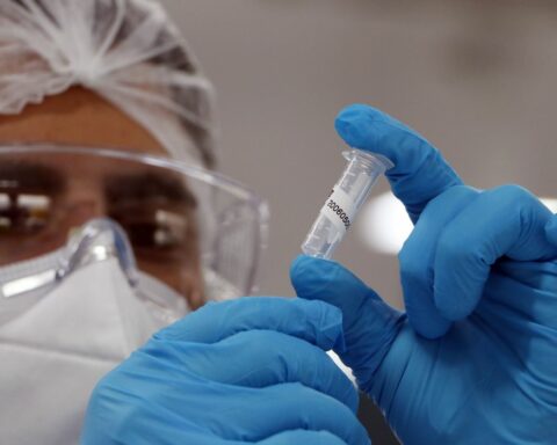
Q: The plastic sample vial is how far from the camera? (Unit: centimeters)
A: 37.6cm
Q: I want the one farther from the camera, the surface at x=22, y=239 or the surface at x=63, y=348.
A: the surface at x=22, y=239
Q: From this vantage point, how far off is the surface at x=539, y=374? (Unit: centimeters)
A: 38.1cm
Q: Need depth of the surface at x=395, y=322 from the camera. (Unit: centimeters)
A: 40.4cm
